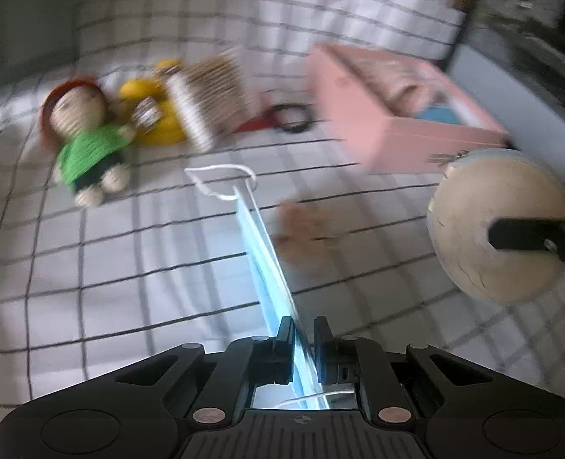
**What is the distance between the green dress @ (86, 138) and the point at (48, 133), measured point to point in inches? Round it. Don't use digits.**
Two inches.

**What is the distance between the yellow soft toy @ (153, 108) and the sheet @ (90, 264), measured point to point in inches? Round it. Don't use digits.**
Six inches.

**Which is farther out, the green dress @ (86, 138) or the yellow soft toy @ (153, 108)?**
The yellow soft toy.

